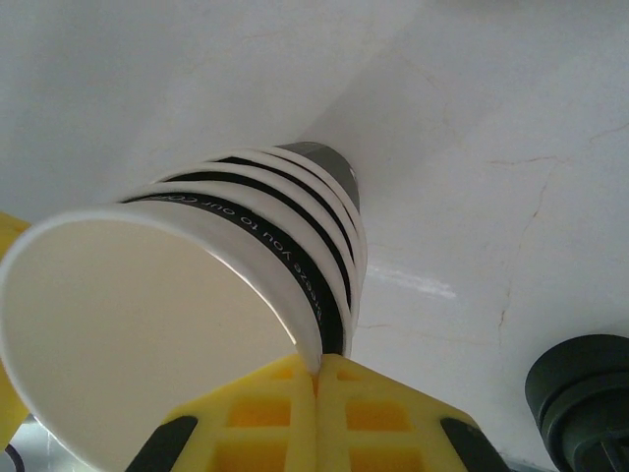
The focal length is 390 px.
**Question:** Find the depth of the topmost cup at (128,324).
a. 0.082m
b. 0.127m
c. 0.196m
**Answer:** b. 0.127m

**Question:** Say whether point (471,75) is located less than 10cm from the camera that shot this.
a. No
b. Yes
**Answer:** a. No

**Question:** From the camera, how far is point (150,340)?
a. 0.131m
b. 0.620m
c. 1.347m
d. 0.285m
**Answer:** a. 0.131m

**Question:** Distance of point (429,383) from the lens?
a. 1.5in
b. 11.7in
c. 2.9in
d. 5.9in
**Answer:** b. 11.7in

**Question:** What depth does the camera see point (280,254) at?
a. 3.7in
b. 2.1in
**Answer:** a. 3.7in

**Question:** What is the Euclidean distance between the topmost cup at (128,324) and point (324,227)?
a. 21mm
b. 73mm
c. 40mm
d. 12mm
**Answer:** b. 73mm

